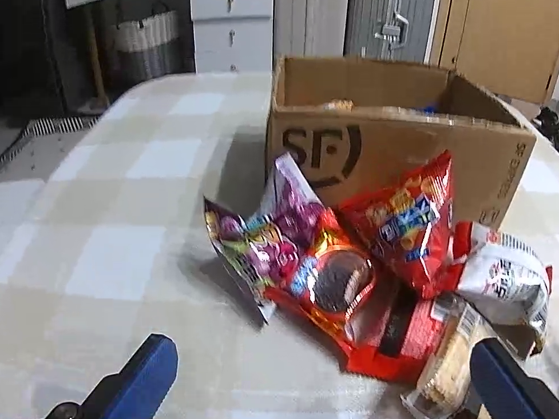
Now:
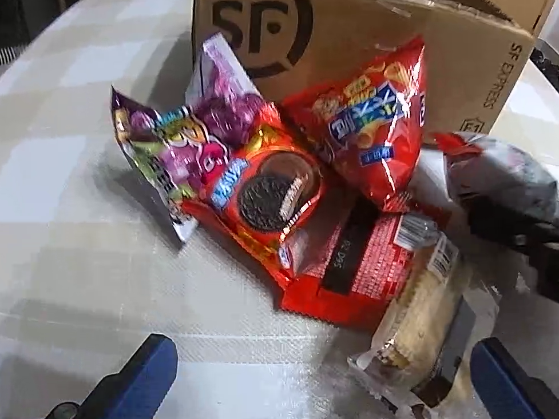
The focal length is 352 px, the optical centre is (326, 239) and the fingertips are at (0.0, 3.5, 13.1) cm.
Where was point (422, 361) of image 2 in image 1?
[454, 397]
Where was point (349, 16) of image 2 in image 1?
[388, 138]
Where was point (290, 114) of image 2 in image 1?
[346, 218]
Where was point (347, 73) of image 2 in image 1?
[388, 181]
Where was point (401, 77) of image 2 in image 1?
[434, 189]
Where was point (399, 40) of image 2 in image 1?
[428, 154]
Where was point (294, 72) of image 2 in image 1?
[347, 183]
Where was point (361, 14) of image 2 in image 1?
[398, 135]
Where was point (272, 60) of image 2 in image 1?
[330, 175]
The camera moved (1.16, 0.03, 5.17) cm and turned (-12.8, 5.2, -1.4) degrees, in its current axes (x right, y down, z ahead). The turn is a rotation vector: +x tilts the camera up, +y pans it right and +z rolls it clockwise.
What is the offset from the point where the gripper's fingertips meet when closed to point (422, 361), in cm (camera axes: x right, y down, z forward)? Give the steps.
In image 1: (454, 397)
Lens distortion: too large to triangulate
Depth ≈ 12.2 cm
Right of the camera ≈ 3.6 cm
Down from the camera ≈ 4.5 cm
Offset = (right, down, depth) - fingertips = (3.6, 4.5, 12.2) - (0.0, 3.5, 13.1) = (3.6, 1.0, -0.9) cm
Would the fingertips close on that exact spot? maybe
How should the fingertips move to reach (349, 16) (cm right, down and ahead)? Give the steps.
In image 1: (388, 138)
Lens distortion: too large to triangulate
Depth ≈ 15.7 cm
Right of the camera ≈ 1.2 cm
Down from the camera ≈ -11.6 cm
Offset = (right, down, depth) - fingertips = (1.2, -11.6, 15.7) - (0.0, 3.5, 13.1) = (1.2, -15.1, 2.6) cm
Would the fingertips close on that exact spot? no
